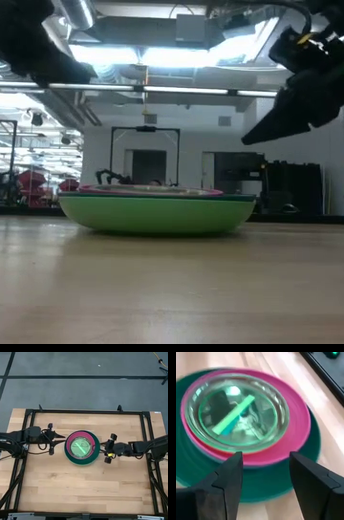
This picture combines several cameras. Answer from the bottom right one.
| depth reading for the translucent lime plate seen at x=236, y=412 (centimeters) | 24 |
| measured depth of the magenta plate seen at x=297, y=412 (centimeters) | 24 |
| pixel x=275, y=411 depth value (centimeters) | 24 |
